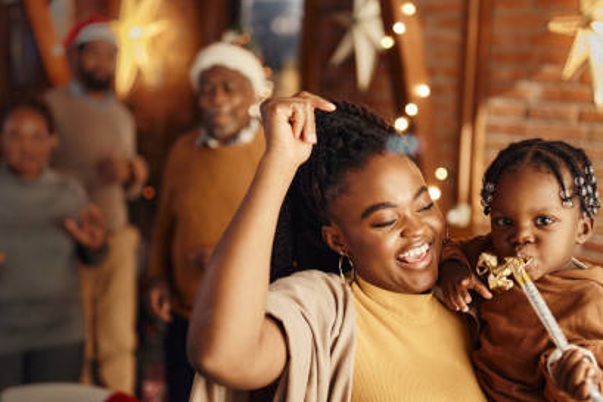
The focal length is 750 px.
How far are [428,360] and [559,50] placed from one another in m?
2.32

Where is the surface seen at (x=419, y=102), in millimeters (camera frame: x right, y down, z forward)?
(507, -424, 3189)

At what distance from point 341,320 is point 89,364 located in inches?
120

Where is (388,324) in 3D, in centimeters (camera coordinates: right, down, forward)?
(14, 20, 118)

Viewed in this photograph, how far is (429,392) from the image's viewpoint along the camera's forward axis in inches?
44.6

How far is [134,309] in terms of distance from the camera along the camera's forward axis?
4295mm

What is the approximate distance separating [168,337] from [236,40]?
198cm

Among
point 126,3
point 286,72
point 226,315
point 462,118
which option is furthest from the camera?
point 126,3

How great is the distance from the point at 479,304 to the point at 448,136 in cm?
239

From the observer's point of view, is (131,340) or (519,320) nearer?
(519,320)

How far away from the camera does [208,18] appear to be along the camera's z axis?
16.2 ft

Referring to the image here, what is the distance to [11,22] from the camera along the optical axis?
7.49 m

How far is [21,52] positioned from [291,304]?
707 cm

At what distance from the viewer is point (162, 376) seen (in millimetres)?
4507

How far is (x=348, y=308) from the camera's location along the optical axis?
114 centimetres

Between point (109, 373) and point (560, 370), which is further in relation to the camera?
point (109, 373)

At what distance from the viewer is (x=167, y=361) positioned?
2.86 m

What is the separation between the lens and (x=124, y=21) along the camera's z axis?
5.49 meters

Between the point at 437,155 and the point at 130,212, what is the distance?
229 centimetres

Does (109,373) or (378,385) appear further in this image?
(109,373)

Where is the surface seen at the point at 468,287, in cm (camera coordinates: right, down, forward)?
(27, 14, 120)

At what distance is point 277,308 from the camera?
40.8 inches

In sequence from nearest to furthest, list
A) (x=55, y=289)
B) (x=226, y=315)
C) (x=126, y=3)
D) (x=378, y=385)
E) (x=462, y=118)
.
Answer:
(x=226, y=315), (x=378, y=385), (x=55, y=289), (x=462, y=118), (x=126, y=3)
